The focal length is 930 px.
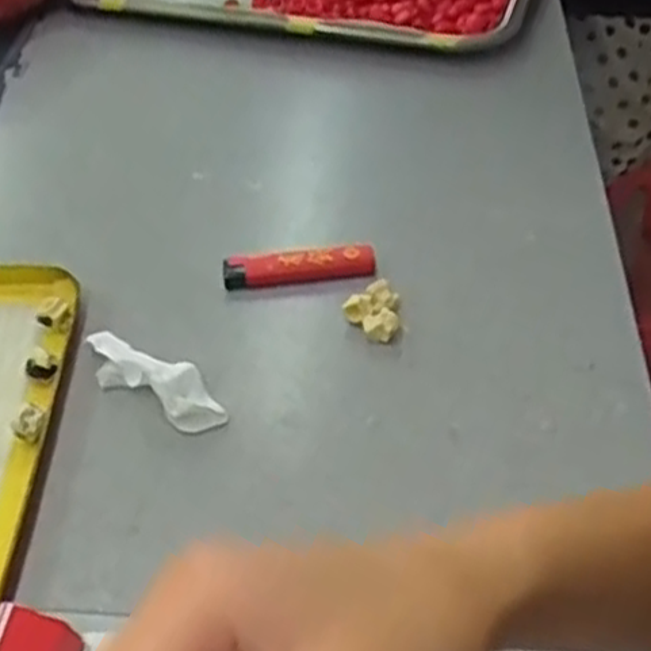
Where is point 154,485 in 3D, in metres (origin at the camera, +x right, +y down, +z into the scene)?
(-0.074, 0.070, 0.403)

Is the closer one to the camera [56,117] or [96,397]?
[96,397]

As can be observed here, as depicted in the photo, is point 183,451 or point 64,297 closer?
point 183,451

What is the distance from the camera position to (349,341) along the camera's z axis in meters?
0.461

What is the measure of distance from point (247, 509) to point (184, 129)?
0.273 meters

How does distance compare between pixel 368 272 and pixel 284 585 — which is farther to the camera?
pixel 368 272

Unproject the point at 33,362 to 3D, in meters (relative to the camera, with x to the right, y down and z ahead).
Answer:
(-0.139, 0.017, 0.435)

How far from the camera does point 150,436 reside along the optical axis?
421mm

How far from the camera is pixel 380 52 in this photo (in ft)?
2.014

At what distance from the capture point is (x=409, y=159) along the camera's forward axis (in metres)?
0.566

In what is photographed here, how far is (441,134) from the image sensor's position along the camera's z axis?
568 mm

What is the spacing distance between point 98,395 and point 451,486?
0.553 ft

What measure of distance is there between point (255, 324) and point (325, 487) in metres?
0.101

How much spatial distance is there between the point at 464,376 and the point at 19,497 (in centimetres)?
20.7

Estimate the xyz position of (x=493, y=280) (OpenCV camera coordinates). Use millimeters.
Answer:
(87, -23, 493)

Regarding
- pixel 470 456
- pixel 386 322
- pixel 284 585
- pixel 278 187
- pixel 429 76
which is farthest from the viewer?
pixel 429 76

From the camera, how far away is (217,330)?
460mm

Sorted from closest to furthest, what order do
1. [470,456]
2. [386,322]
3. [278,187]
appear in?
[470,456], [386,322], [278,187]

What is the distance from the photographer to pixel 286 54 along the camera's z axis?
612mm

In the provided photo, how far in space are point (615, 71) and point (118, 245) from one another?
24.90 inches

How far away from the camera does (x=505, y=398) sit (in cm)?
42.9

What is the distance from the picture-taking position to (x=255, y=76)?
1.979 ft

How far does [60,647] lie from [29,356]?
0.151 m
